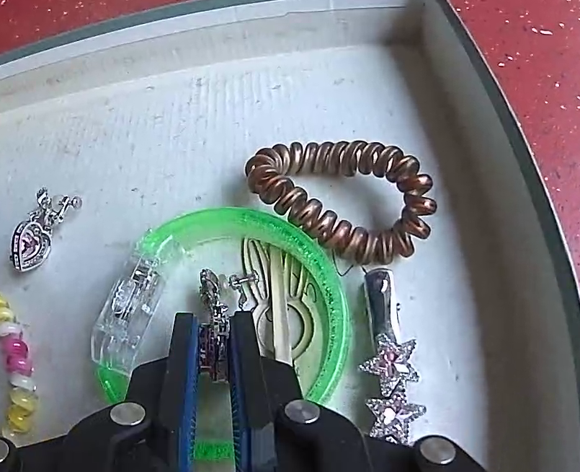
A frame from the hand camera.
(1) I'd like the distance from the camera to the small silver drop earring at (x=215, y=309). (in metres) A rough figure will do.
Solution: 0.13 metres
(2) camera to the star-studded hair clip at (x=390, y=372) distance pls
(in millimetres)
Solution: 115 millimetres
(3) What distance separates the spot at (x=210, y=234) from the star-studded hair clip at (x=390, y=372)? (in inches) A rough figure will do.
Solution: 3 inches
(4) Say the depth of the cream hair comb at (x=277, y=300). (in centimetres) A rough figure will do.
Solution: 13 centimetres
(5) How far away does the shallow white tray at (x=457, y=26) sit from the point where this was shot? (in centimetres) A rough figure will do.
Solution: 15 centimetres
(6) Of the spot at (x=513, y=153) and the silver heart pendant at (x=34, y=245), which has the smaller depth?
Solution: the spot at (x=513, y=153)
